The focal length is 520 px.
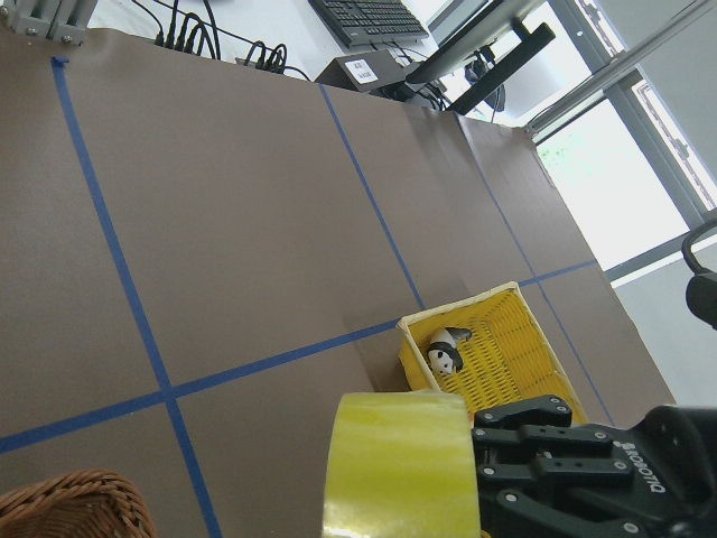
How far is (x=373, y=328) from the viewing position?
64.8 cm

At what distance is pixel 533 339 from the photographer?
2.561 feet

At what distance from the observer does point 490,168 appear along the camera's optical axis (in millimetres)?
1130

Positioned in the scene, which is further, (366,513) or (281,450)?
(281,450)

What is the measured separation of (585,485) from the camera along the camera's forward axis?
0.23 meters

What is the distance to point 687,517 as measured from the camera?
0.22 metres

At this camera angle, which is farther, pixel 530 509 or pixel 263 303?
pixel 263 303

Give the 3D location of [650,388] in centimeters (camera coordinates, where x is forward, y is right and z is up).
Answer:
(118.5, 66.6, -26.8)

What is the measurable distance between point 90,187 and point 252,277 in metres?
0.18

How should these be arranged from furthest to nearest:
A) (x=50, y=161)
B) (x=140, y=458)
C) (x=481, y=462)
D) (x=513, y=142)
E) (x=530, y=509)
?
(x=513, y=142), (x=50, y=161), (x=140, y=458), (x=481, y=462), (x=530, y=509)

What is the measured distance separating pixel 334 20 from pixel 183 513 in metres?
1.04

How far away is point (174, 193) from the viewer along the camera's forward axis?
53.8 cm

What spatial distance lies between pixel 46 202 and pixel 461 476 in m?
0.42

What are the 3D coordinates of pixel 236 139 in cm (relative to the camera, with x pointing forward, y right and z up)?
(63.8, -14.9, 16.1)

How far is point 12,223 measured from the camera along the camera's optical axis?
417 millimetres

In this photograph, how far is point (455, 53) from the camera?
99.3cm

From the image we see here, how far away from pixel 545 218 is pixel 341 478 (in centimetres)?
114.0

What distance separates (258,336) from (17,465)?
229mm

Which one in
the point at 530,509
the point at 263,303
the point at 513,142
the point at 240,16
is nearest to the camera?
the point at 530,509

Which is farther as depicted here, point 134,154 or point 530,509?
point 134,154

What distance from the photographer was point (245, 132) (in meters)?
0.65

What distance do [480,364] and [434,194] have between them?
0.32 metres

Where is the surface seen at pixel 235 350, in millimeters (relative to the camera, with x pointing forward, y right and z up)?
(504, -119, -77)
